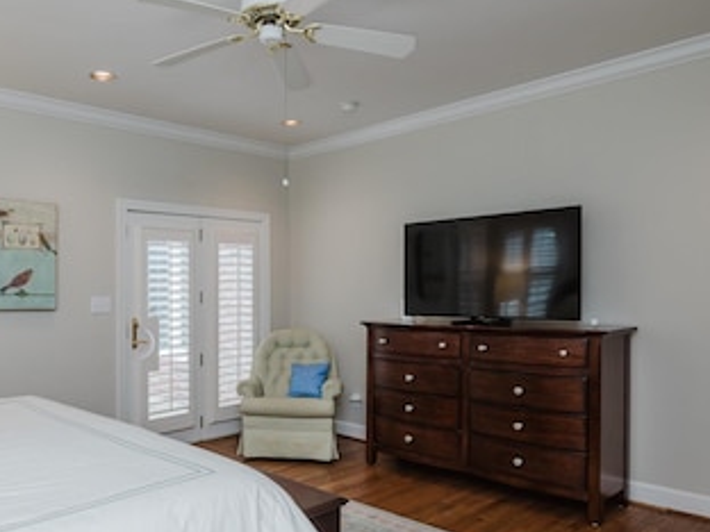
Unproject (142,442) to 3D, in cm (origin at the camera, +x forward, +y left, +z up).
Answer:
(208, 77, -64)

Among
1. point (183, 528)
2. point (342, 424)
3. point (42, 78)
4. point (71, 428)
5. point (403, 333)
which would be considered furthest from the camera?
point (342, 424)

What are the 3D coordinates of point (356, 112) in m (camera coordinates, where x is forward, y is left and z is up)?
(4.78, 0.04, 1.12)

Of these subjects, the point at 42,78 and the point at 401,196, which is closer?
the point at 42,78

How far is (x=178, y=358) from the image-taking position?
4854 millimetres

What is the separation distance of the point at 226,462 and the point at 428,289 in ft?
9.69

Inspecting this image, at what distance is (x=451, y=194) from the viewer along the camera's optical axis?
15.9 feet

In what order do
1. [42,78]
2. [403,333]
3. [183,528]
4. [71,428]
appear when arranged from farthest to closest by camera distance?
[403,333]
[42,78]
[71,428]
[183,528]

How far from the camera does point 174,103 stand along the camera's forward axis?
14.1 feet

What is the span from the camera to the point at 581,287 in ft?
13.6

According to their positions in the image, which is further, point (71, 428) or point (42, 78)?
point (42, 78)

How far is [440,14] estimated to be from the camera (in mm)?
3210

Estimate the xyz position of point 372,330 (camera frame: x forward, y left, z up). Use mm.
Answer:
(4578, -89, -484)

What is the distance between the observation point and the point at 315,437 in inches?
176

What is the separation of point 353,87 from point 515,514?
2789 millimetres

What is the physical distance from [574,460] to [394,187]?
2.44 m

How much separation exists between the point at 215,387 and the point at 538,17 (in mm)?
3531

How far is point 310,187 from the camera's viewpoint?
5.75m

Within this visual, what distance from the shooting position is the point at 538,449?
3.81 meters

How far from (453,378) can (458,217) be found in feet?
4.10

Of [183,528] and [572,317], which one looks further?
[572,317]

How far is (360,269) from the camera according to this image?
5367 millimetres

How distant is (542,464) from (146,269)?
3.07 m
